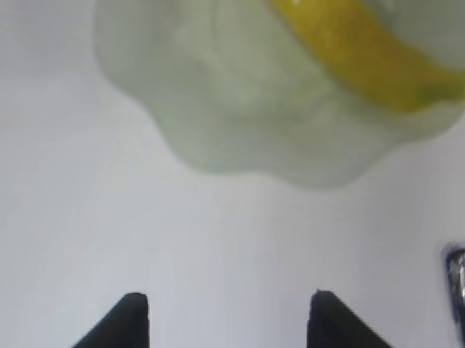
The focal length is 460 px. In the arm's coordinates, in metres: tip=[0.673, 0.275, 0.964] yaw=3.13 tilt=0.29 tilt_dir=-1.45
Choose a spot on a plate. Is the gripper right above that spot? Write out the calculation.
Plate: pixel (201, 105)
Spot straight below the gripper: (236, 228)
Error right in the picture ≈ -0.023 m
Error up in the picture ≈ 0.078 m
Picture right, in the arm's axes = (cos(yaw), sin(yaw)) = (cos(3.13), sin(3.13)) = (-1.000, 0.012)
Picture up, in the arm's axes = (-sin(yaw), cos(yaw)) = (-0.012, -1.000)
Move = error right · picture right + error up · picture up = -0.023 · (-1.000, 0.012) + 0.078 · (-0.012, -1.000) = (0.022, -0.078) m
Goal = tip + move = (0.673, 0.275) + (0.022, -0.078) = (0.695, 0.197) m
Distance to move = √(0.022² + (-0.078)²) = 0.081 m
Lined up (within 0.02 m)? 0.081 ≥ 0.02, so no
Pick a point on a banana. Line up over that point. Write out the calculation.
Banana: pixel (363, 47)
Spot straight below the gripper: (236, 228)
Error right in the picture ≈ 0.068 m
Error up in the picture ≈ 0.104 m
Picture right, in the arm's axes = (cos(yaw), sin(yaw)) = (cos(3.13), sin(3.13)) = (-1.000, 0.012)
Picture up, in the arm's axes = (-sin(yaw), cos(yaw)) = (-0.012, -1.000)
Move = error right · picture right + error up · picture up = 0.068 · (-1.000, 0.012) + 0.104 · (-0.012, -1.000) = (-0.069, -0.103) m
Goal = tip + move = (0.673, 0.275) + (-0.069, -0.103) = (0.604, 0.172) m
Distance to move = √((-0.069)² + (-0.103)²) = 0.124 m
Lined up before moving (within 0.02 m)? 0.124 ≥ 0.02, so no
